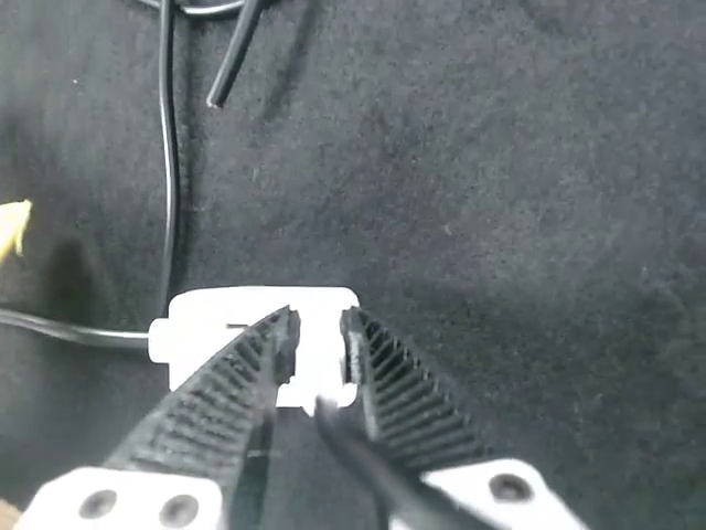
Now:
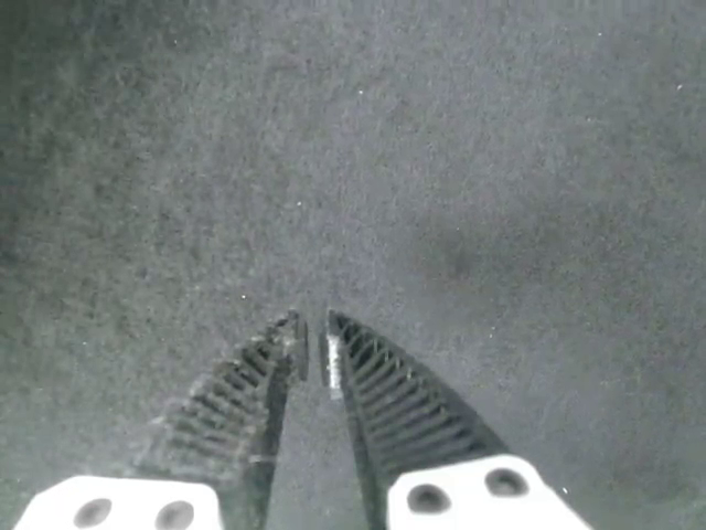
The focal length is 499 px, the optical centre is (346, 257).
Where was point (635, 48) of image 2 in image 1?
out of view
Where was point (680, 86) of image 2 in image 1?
out of view
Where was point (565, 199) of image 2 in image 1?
out of view
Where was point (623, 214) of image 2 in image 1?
out of view
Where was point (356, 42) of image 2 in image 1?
out of view
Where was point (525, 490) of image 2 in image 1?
on the gripper
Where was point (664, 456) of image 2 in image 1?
out of view
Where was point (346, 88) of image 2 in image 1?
out of view
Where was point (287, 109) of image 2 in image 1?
out of view
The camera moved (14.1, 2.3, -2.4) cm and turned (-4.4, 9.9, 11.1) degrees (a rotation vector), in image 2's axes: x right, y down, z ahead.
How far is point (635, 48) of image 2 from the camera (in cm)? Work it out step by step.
Match in image 1: out of view, so can't triangulate
Depth ≈ 16.8 cm
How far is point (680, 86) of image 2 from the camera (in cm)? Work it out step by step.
Match in image 1: out of view, so can't triangulate
Depth ≈ 17.2 cm
